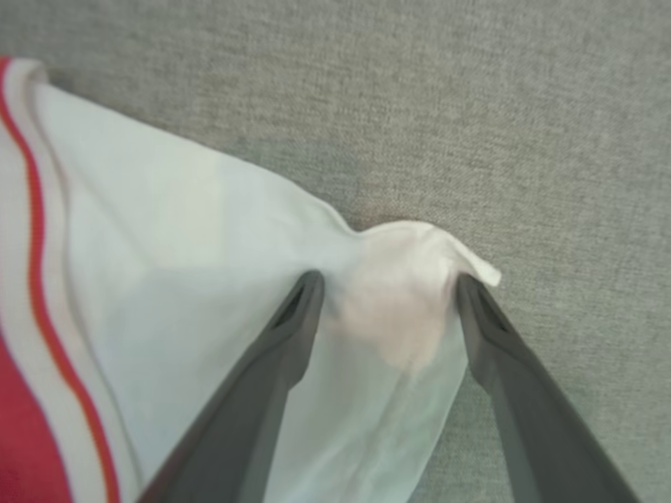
Please tell me the depth of point x=130, y=170 as seen from the camera.
A. 9 cm
B. 6 cm
C. 13 cm
D. 4 cm
-> A
What's the depth of point x=17, y=28 in this frame?
A. 28 cm
B. 8 cm
C. 15 cm
-> B
What's the distance from my viewpoint to point x=399, y=472?
A. 11 cm
B. 3 cm
C. 6 cm
-> A
Depth-wise, which is further back, point x=244, y=72 or point x=648, y=466?
A. point x=244, y=72
B. point x=648, y=466
-> B
What's the distance from my viewpoint to point x=595, y=323?
A. 10 cm
B. 19 cm
C. 37 cm
D. 71 cm
-> A
Please give distance of point x=17, y=28 from point x=595, y=323.
A. 17 cm
B. 24 cm
-> A
